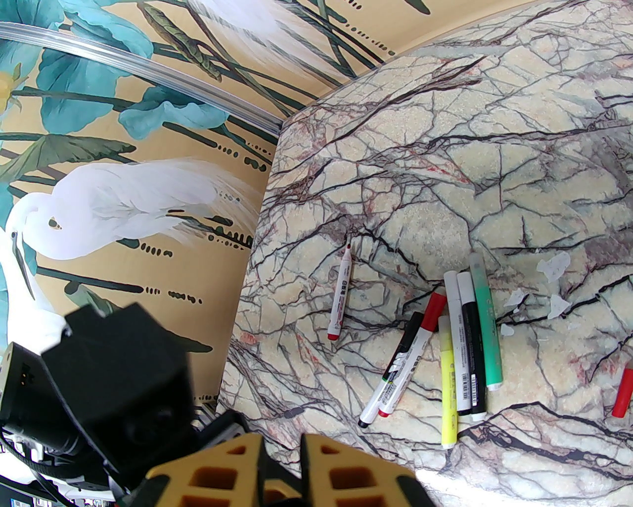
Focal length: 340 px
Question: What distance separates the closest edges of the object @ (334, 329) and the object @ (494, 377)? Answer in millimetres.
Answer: about 177 millimetres

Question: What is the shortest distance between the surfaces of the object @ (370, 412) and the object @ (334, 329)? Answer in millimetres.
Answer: about 98 millimetres

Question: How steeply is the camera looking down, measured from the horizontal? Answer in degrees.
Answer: about 36°

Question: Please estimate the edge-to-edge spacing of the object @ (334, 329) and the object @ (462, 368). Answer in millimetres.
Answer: about 152 millimetres

